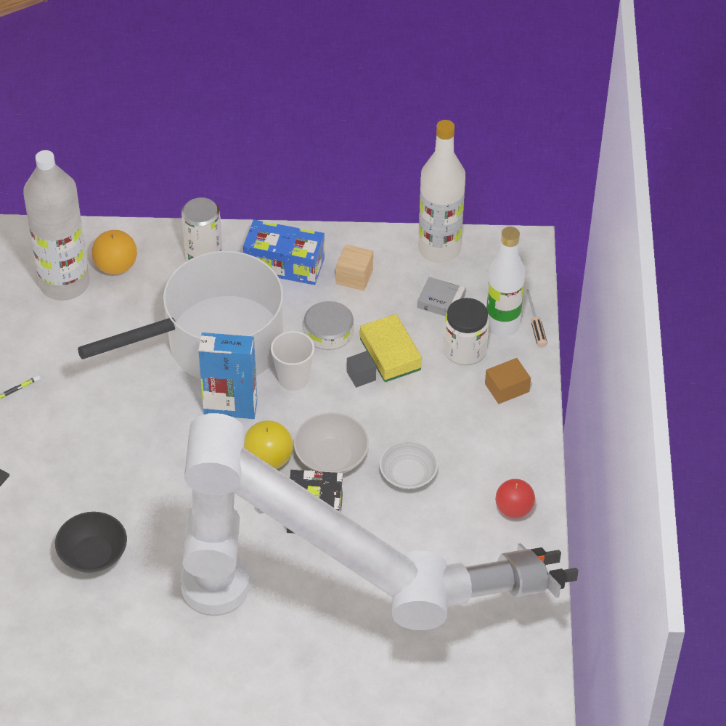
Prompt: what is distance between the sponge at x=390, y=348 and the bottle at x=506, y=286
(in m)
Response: 0.22 m

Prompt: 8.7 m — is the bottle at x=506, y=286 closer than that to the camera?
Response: yes

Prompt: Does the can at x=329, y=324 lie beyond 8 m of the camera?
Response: no

